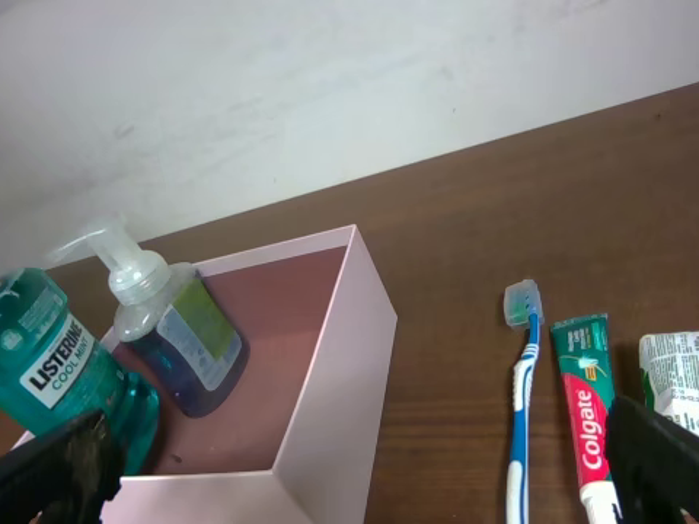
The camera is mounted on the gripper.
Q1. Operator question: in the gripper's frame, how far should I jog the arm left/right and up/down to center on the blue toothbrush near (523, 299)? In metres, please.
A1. It's 0.126 m right and 0.089 m down.

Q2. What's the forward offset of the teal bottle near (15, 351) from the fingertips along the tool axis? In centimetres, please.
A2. 13.3 cm from the fingertips.

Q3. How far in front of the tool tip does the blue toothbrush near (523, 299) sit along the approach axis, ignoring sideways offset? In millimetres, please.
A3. 216 mm.

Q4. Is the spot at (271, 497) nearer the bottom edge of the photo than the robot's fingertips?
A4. Yes.

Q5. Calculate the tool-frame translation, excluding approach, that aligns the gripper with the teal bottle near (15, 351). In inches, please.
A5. It's 6.8 in left and 3.0 in down in the gripper's frame.

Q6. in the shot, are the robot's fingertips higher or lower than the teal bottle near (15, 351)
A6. The robot's fingertips are lower in the shot.

